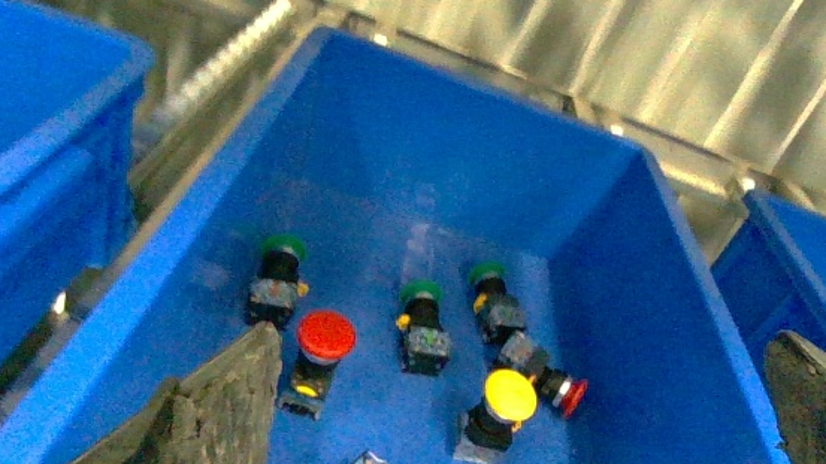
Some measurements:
checking depth order, the red button located at (324, 333) or the blue box located at (408, 169) nearer the camera?
=> red button
In three-dimensional space, how far apart are the blue box located at (408, 169) and the yellow button located at (511, 396), in cm?
=> 28.8
How wide should I open the fingers to get around the yellow button located at (511, 396), in cm?
=> 4.1
open gripper how much for the red button located at (324, 333), in cm?
=> 4.0
Find the depth of the yellow button located at (511, 396). (Unit: cm)
=> 42.8
